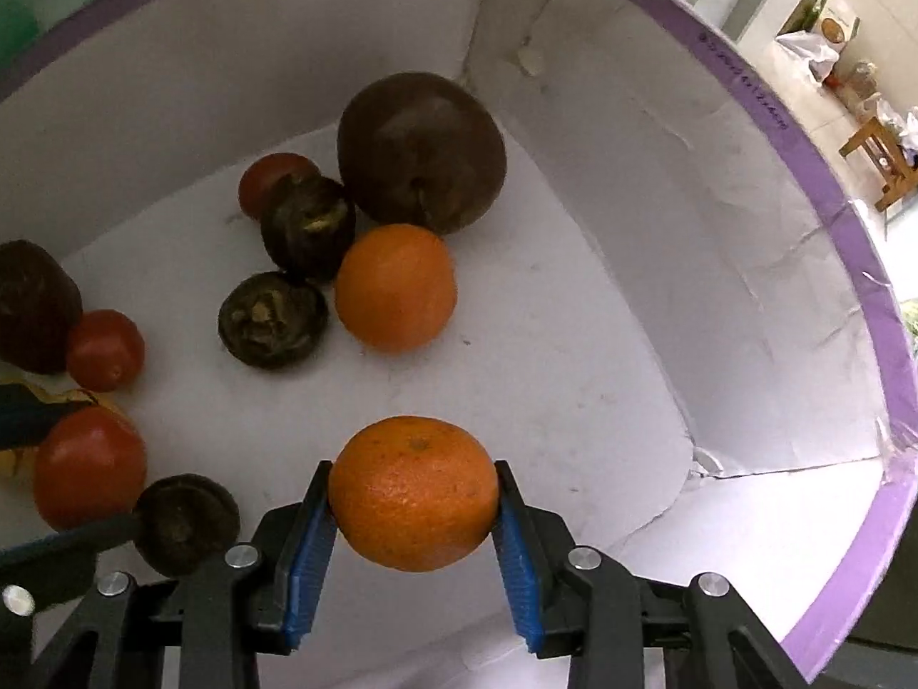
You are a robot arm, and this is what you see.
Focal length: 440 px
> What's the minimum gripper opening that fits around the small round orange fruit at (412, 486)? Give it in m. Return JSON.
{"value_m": 0.040}
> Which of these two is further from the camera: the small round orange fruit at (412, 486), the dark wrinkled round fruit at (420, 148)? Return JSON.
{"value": "dark wrinkled round fruit"}
